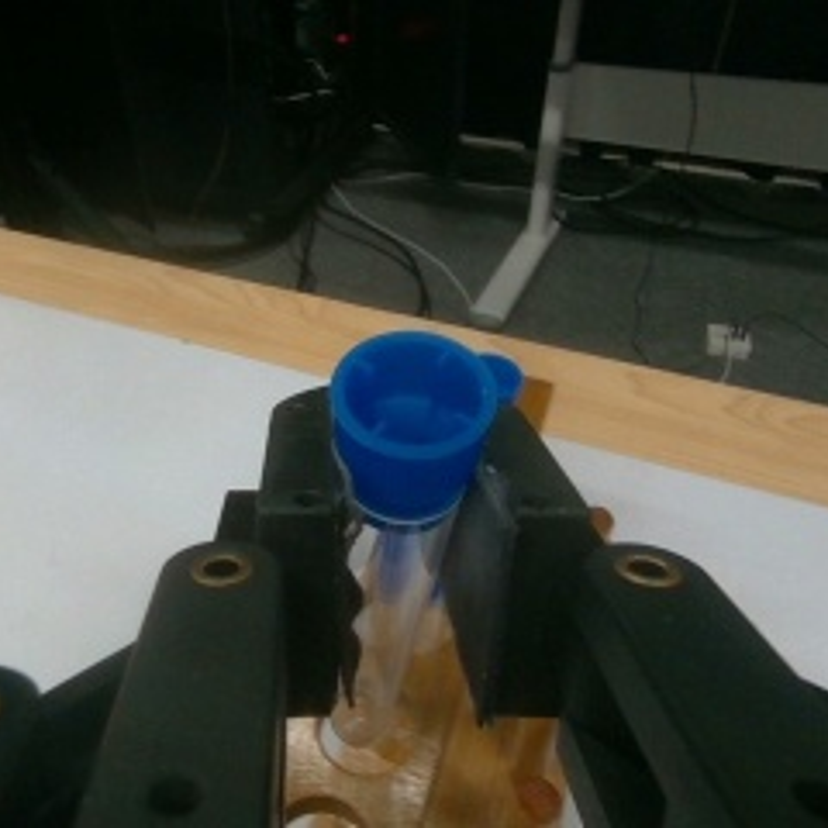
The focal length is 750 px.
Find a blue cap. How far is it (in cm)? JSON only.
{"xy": [412, 391], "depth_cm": 9.0}
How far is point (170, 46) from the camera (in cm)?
144.3
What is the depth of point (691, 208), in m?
1.80
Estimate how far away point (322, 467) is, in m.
0.08
